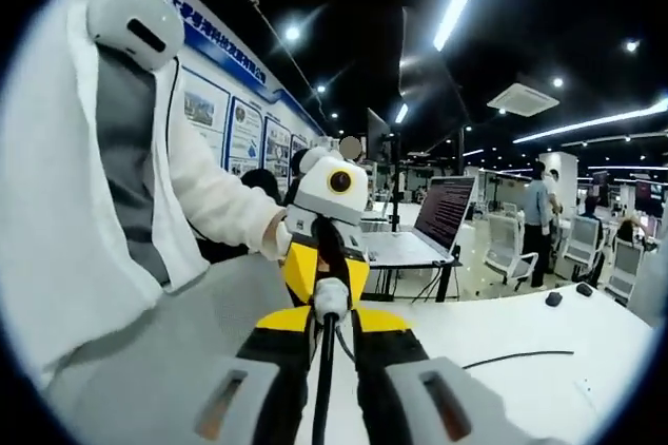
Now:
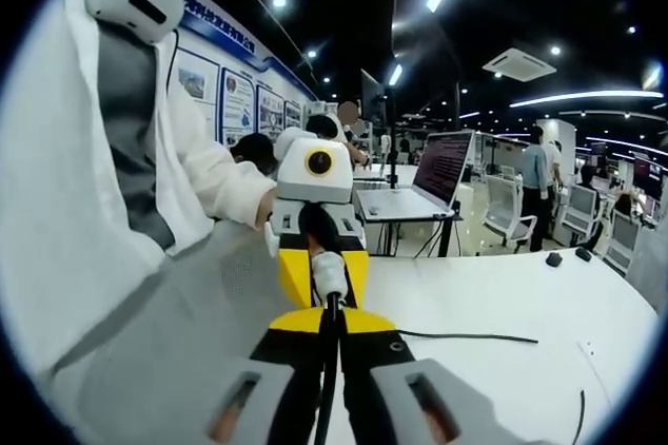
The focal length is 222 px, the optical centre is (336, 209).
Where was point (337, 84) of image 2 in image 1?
[344, 121]
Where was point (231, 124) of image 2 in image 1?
[237, 154]
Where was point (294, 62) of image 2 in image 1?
[303, 96]
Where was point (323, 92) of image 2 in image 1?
[331, 127]
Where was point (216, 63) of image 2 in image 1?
[227, 91]
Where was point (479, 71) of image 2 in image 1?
[484, 108]
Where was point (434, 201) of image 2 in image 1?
[434, 247]
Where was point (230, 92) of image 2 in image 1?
[238, 122]
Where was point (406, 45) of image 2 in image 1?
[412, 84]
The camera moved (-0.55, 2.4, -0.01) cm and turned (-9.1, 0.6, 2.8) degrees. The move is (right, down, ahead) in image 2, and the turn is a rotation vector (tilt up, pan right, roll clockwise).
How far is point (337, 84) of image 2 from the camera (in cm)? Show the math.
In image 1: (344, 121)
Lens distortion: too large to triangulate
Depth by eye ~ 467.6 cm
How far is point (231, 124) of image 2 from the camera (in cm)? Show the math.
In image 1: (237, 154)
Lens distortion: too large to triangulate
Depth by eye ~ 200.1 cm
